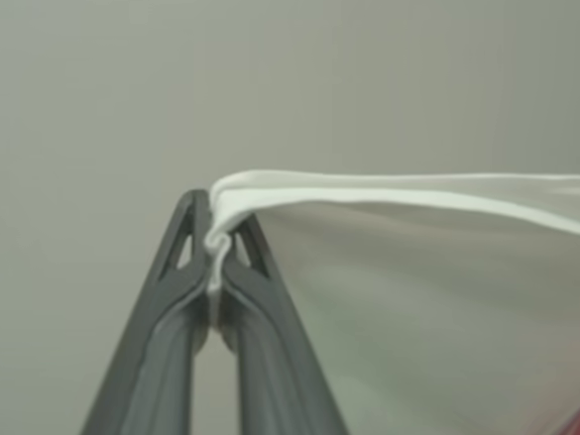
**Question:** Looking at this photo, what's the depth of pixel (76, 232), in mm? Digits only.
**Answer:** 430

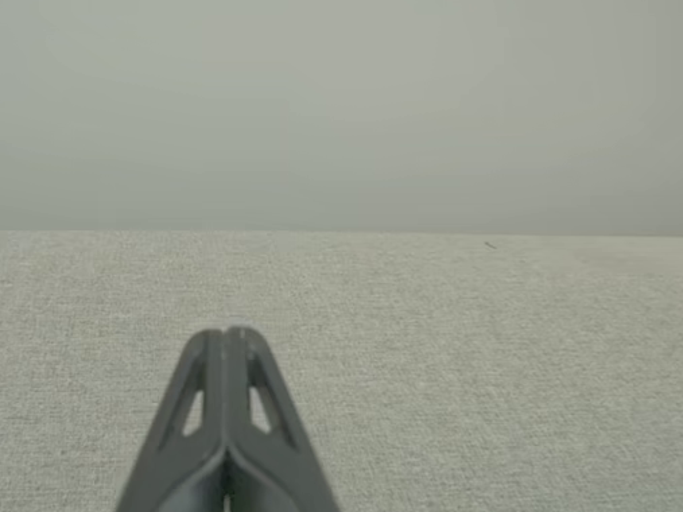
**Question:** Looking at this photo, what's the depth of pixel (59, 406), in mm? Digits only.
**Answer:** 273

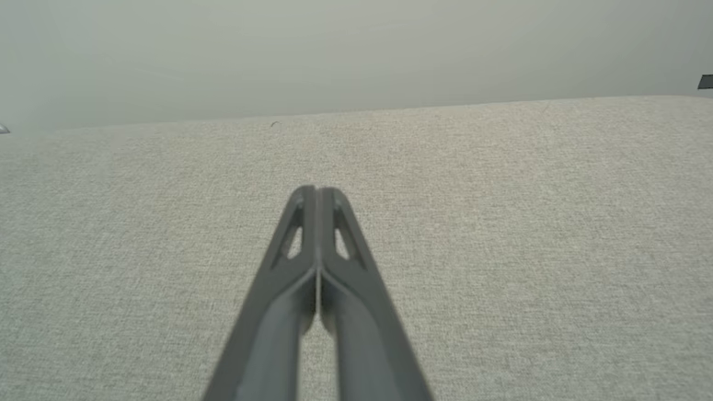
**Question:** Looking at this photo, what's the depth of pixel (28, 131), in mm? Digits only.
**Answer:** 769

